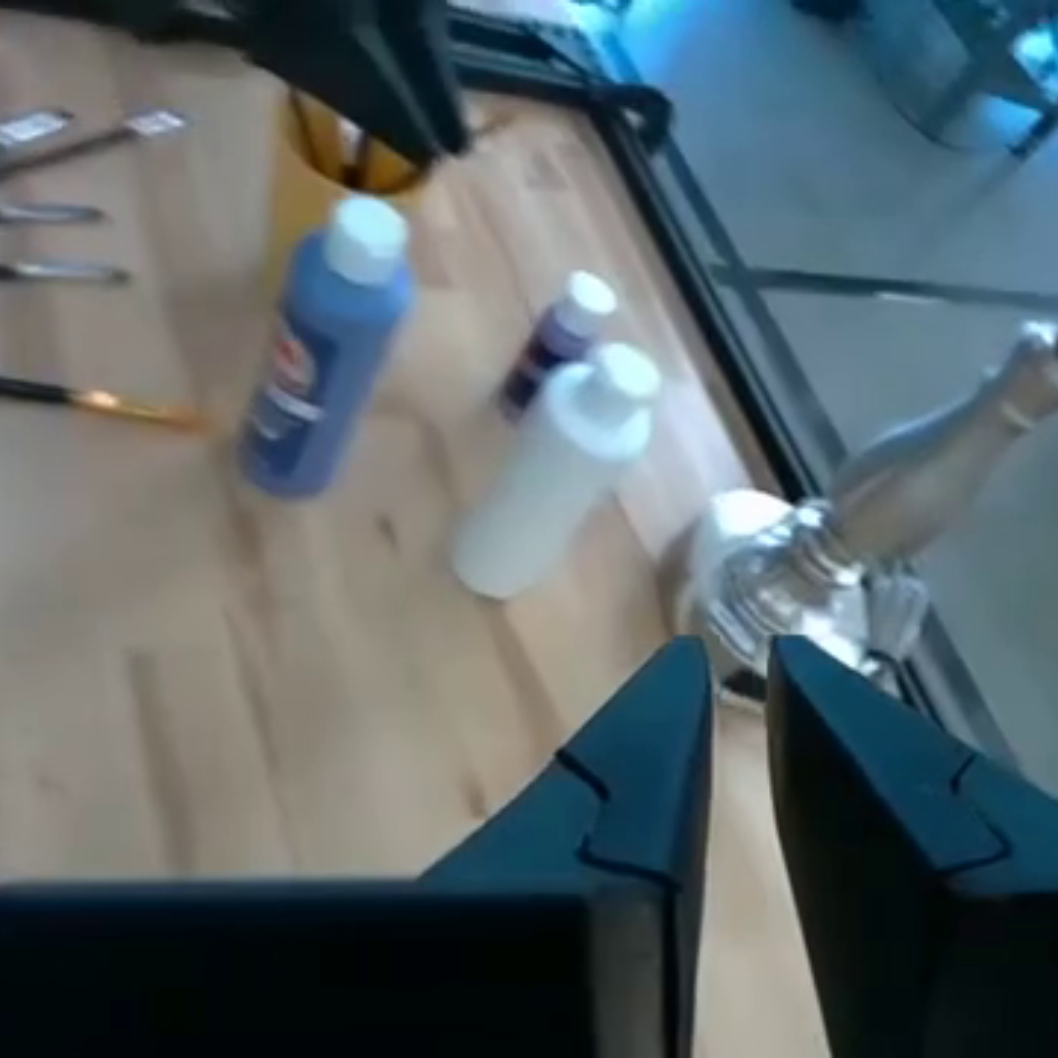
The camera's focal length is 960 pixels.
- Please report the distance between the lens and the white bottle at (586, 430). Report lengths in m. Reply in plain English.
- The distance between the lens and the white bottle at (586, 430) is 0.401 m.
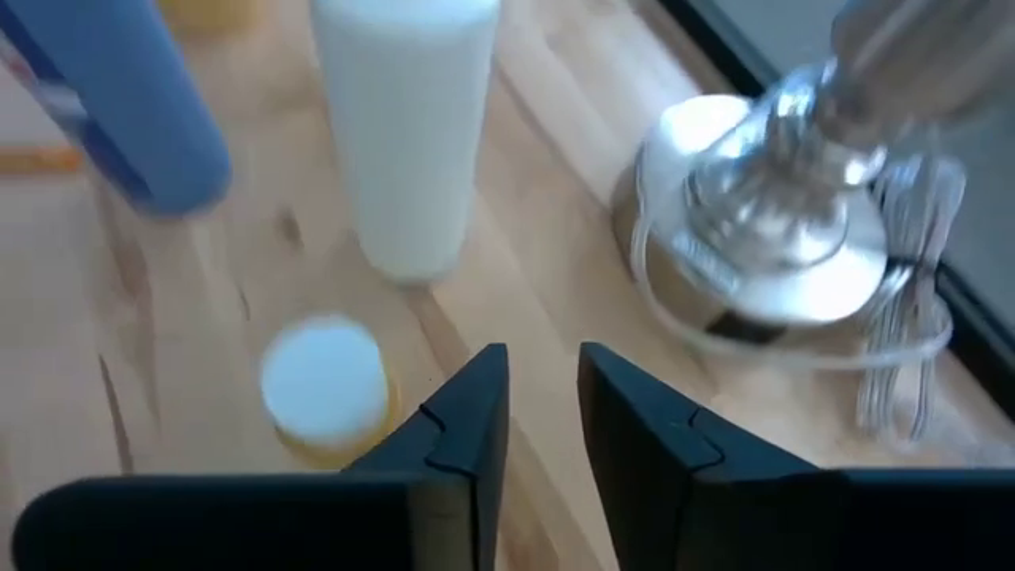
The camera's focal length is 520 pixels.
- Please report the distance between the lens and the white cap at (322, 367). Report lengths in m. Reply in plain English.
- The distance between the lens and the white cap at (322, 367) is 0.115 m.
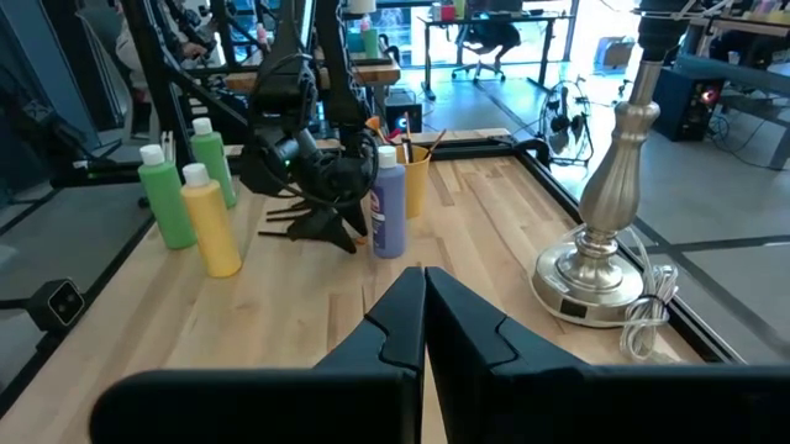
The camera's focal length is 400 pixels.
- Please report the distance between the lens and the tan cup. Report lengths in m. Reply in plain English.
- The distance between the lens and the tan cup is 0.638 m.
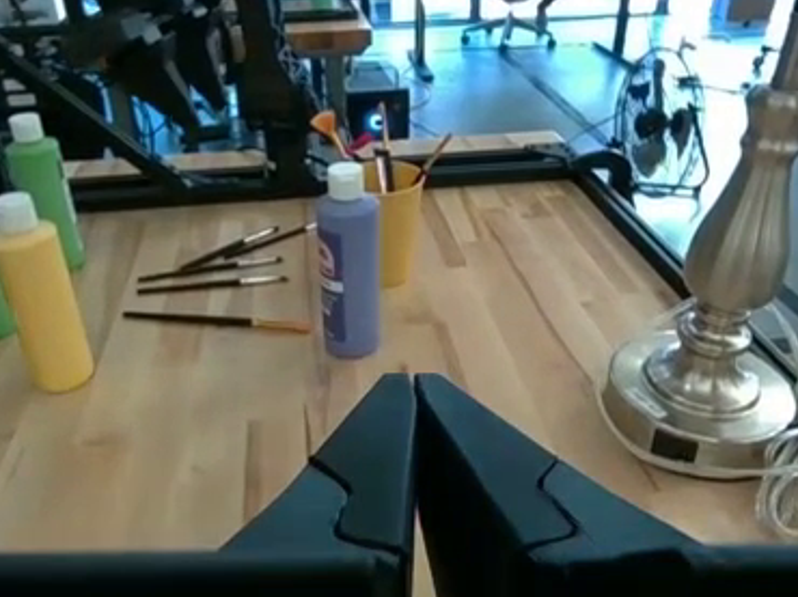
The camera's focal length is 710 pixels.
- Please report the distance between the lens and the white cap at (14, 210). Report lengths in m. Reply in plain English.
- The distance between the lens and the white cap at (14, 210) is 0.500 m.
